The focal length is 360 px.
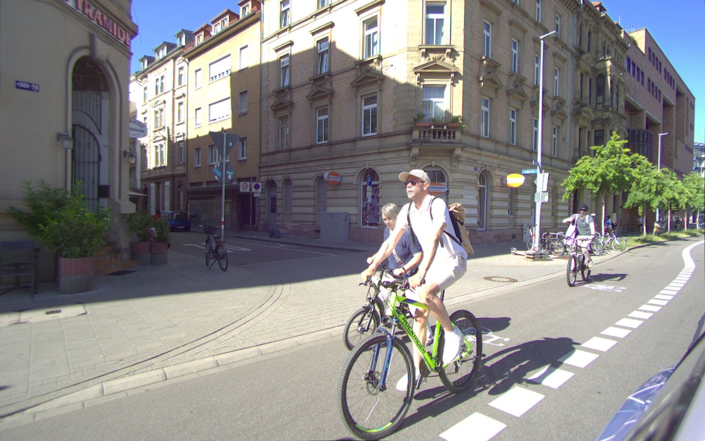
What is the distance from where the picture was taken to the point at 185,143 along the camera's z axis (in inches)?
1269

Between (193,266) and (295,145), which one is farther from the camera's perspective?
(295,145)

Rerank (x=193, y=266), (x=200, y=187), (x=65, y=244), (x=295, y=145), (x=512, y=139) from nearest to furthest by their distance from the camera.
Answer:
(x=65, y=244) < (x=193, y=266) < (x=512, y=139) < (x=295, y=145) < (x=200, y=187)

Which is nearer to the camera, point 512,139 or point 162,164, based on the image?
point 512,139

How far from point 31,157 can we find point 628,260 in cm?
1771

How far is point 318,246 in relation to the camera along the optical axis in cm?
1777

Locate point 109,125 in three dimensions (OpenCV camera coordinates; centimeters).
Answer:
(-623, -228, 956)

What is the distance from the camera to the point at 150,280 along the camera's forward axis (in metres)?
7.78

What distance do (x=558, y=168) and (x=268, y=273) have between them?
2216cm

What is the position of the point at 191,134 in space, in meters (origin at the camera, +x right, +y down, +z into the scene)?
(-13.55, -6.85, 31.59)

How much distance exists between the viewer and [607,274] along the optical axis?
9.85m

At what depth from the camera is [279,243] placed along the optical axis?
733 inches

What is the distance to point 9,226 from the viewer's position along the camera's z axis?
7140 millimetres

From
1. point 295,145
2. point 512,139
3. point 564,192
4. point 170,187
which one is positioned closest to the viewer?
point 512,139

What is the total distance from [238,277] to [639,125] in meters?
47.6

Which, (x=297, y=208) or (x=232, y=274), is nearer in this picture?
(x=232, y=274)

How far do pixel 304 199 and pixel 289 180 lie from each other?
217 centimetres

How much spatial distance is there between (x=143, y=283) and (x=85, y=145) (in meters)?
4.59

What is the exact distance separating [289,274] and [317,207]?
41.3ft

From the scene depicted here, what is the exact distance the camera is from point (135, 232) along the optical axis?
33.4 feet

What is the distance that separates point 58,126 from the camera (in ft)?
25.3

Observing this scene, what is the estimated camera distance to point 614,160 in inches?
806

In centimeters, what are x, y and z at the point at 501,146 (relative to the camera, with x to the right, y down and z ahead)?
(826, -361, 1957)
